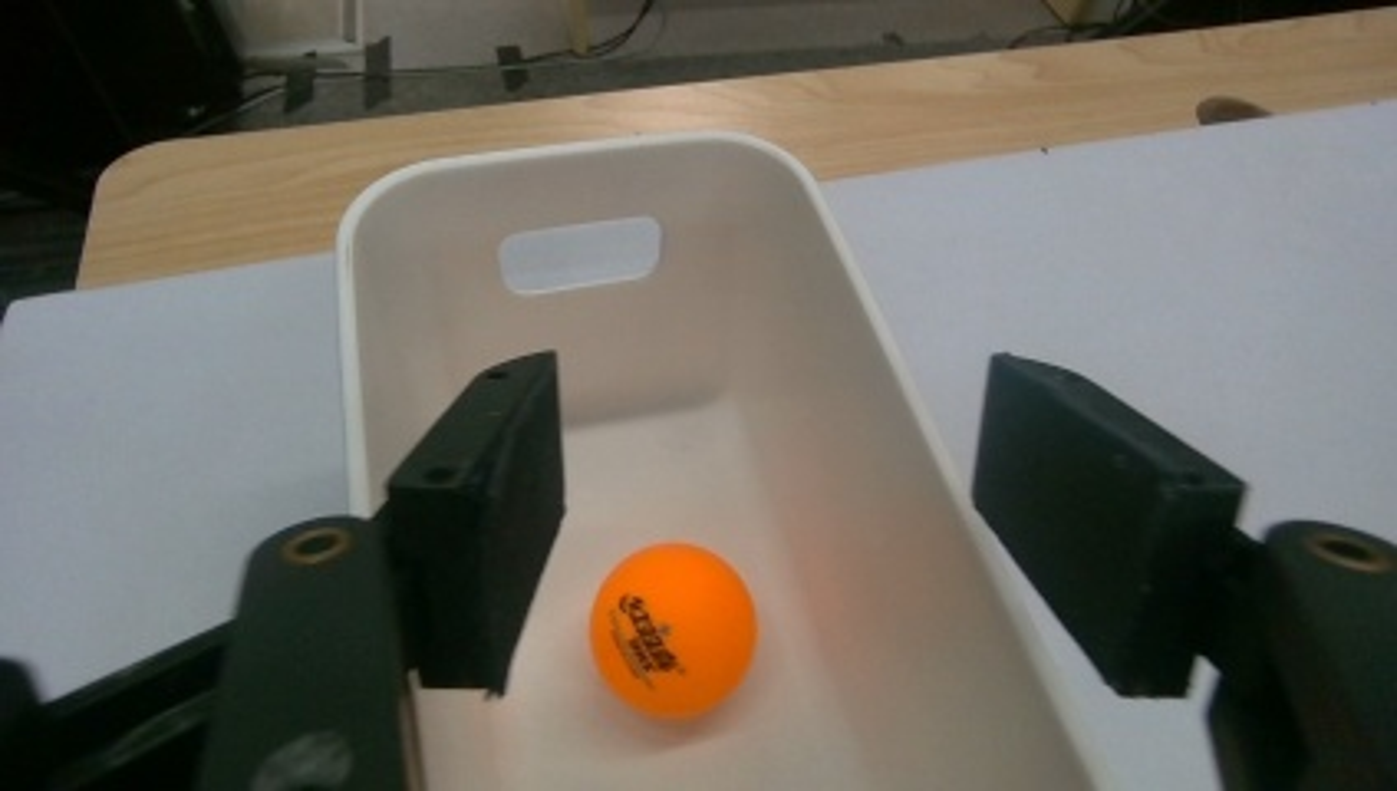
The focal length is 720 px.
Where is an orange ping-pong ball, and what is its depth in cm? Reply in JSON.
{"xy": [670, 631], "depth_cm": 16.8}
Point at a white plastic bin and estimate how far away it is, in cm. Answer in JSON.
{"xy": [578, 182], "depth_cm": 16.3}
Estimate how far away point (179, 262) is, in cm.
27.9
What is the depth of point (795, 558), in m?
0.201
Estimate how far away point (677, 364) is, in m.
0.218
